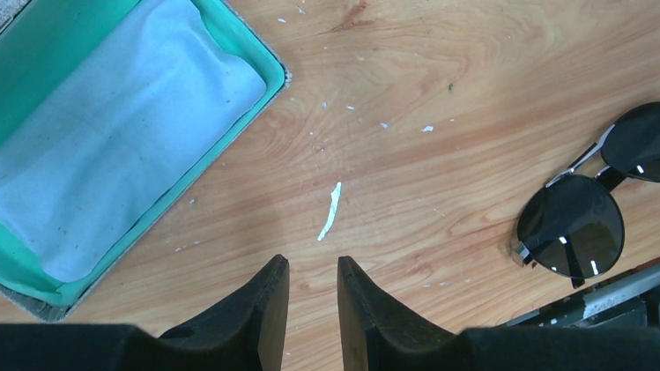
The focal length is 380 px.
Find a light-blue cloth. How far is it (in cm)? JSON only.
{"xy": [108, 132], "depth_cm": 17.1}
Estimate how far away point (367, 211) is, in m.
0.21
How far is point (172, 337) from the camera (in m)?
0.07
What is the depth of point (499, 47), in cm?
21.2
